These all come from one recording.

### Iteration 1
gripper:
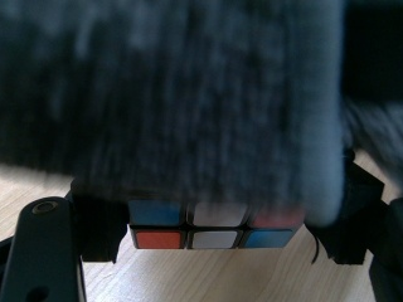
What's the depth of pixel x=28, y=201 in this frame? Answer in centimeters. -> 18.1
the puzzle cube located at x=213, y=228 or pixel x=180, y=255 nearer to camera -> puzzle cube located at x=213, y=228
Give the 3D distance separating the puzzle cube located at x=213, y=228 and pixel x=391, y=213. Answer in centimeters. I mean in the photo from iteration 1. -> 5.2

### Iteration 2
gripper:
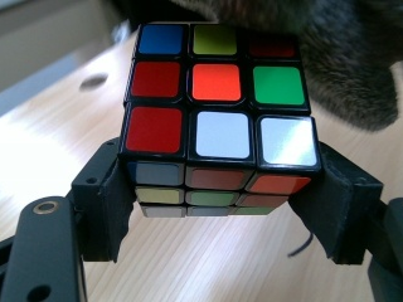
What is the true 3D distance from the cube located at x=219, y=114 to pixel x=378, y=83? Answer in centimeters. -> 7.4
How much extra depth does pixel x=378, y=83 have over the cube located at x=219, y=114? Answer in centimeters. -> 3.0
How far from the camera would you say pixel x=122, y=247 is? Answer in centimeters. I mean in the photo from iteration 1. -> 15.9
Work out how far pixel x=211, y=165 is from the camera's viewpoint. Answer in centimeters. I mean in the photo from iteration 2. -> 7.8
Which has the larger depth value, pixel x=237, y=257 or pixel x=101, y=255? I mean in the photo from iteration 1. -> pixel x=237, y=257
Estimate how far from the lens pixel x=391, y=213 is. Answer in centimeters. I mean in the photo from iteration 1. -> 6.8
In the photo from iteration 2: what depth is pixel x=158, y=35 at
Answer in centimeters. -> 9.4
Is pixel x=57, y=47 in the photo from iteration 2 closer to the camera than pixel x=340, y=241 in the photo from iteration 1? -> No.
